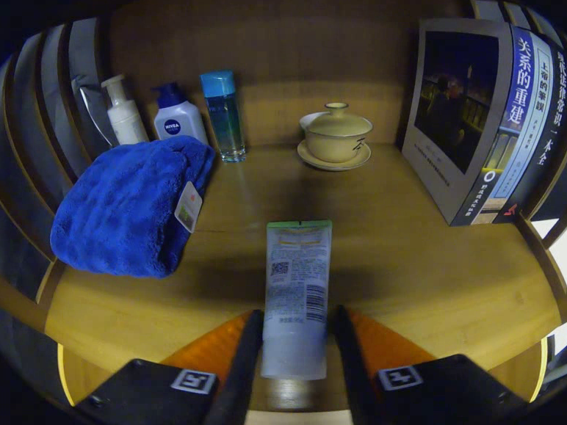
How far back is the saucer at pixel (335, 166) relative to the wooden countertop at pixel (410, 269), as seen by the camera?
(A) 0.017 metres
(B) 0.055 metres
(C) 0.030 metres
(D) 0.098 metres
(D)

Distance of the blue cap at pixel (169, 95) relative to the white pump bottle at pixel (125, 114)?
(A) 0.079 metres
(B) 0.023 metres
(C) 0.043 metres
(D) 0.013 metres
(A)

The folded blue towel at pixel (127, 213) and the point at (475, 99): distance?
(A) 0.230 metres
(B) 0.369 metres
(B)

